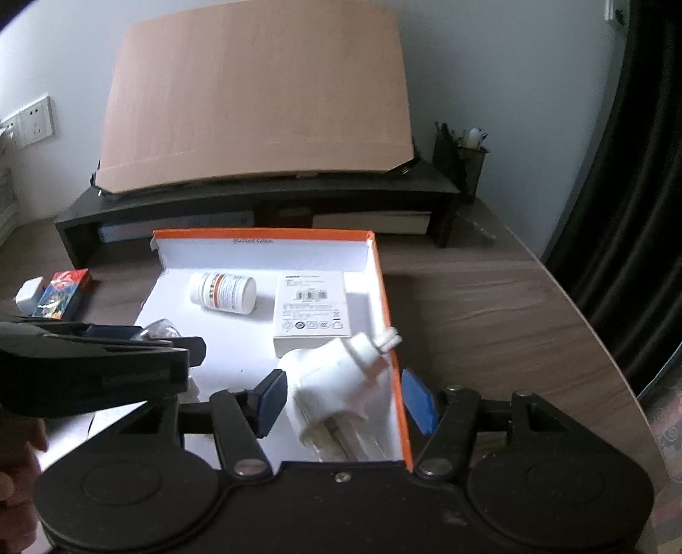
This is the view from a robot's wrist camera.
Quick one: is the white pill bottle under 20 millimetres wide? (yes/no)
No
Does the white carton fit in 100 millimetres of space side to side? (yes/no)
Yes
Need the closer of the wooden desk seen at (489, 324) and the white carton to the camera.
white carton
